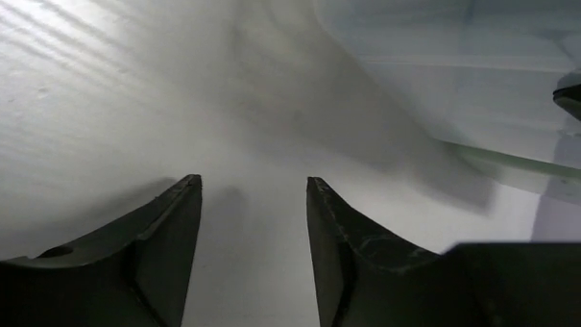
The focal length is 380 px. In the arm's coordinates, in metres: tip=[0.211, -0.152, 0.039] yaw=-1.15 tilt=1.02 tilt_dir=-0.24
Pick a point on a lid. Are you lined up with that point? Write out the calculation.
Lid: pixel (427, 23)
Spot straight below the gripper: (209, 172)
Offset right in the image: about 0.031 m
Offset up in the image: about 0.060 m
Image right, in the arm's axes = (cos(yaw), sin(yaw)) = (cos(-1.15), sin(-1.15)) = (0.408, -0.913)
Image up, in the arm's axes = (-sin(yaw), cos(yaw)) = (0.913, 0.408)
Move = offset right * image right + offset up * image up = 0.031 * (0.408, -0.913) + 0.060 * (0.913, 0.408) = (0.067, -0.004) m
New position = tip + move = (0.211, -0.152) + (0.067, -0.004) = (0.278, -0.156) m
Distance to move = sqrt(0.067^2 + (-0.004)^2) = 0.067 m
Lined up (within 0.02 m)? 0.067 >= 0.02, so no
